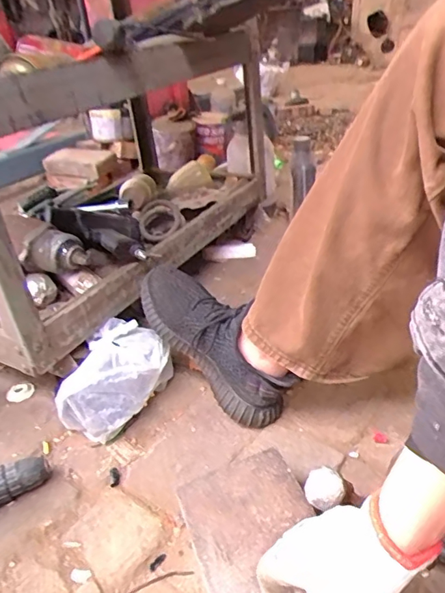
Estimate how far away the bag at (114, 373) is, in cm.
65.7
